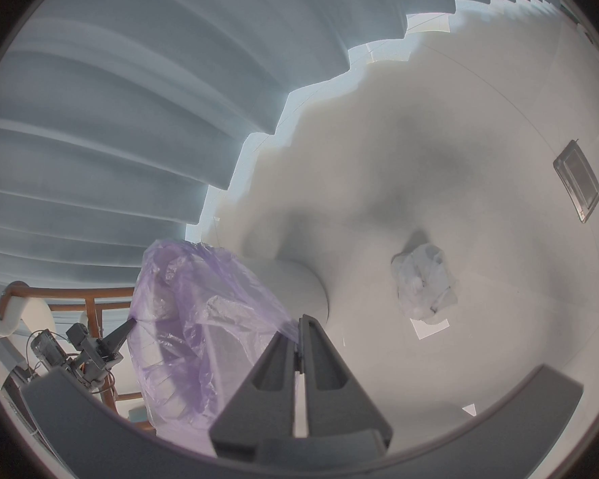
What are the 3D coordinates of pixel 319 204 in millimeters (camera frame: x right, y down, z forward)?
(39, -68, 335)

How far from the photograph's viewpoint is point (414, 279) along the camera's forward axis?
195mm

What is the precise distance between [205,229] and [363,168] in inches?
21.70

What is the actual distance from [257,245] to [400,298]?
32.7cm

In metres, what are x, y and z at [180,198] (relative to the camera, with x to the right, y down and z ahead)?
(-0.380, -0.126, 0.487)

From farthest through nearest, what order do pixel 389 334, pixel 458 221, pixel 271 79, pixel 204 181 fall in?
pixel 204 181, pixel 271 79, pixel 389 334, pixel 458 221

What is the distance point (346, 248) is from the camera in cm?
30.1

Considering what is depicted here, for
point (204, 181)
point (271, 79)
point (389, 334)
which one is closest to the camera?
point (389, 334)

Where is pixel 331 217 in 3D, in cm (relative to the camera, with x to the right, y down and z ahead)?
(5.9, -4.0, 32.0)

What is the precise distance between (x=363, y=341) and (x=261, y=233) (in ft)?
1.04

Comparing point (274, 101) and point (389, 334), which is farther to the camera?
point (274, 101)

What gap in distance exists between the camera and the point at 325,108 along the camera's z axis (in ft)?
1.10

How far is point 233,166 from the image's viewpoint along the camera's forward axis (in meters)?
0.46

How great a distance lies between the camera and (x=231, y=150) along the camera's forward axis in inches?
17.37

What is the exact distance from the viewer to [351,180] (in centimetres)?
29.9

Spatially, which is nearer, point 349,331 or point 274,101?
point 349,331

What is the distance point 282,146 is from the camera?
1.311 ft

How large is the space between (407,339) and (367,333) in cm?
6.8

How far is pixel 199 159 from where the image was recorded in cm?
38.2

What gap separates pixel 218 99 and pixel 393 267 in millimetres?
446

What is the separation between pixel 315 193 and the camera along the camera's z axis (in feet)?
1.12

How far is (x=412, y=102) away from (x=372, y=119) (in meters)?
0.09

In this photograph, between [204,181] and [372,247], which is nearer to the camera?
[372,247]
